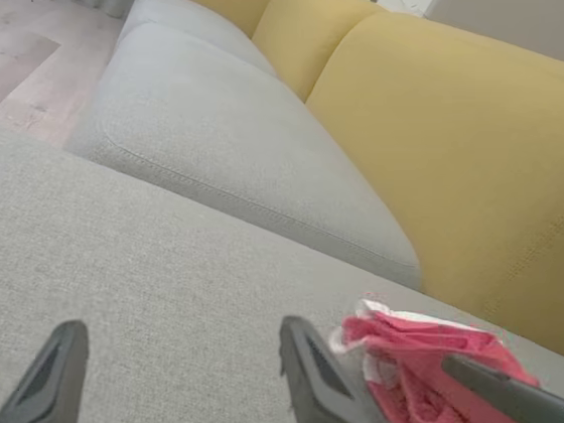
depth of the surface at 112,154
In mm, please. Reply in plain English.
Roughly 611 millimeters from the viewpoint.
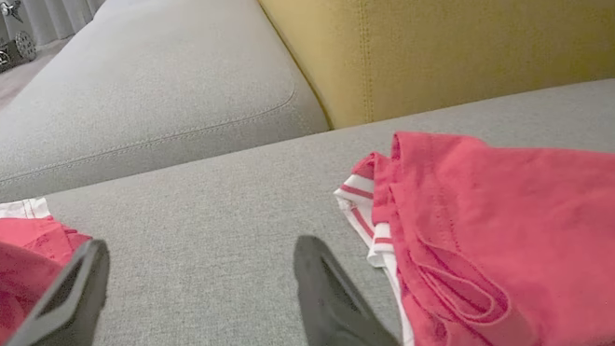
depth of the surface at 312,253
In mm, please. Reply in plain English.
Roughly 100 millimeters from the viewpoint.
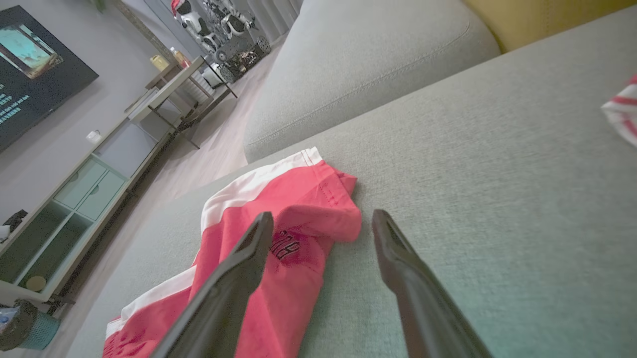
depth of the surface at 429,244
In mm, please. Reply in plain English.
Roughly 155 millimeters from the viewpoint.
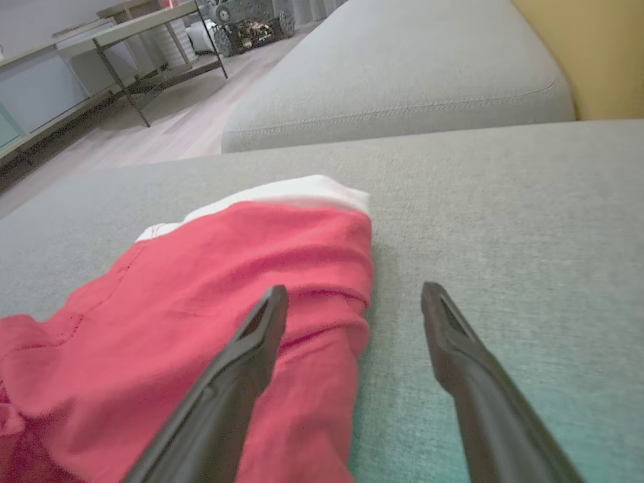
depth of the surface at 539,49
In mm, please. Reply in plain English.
Roughly 491 millimeters from the viewpoint.
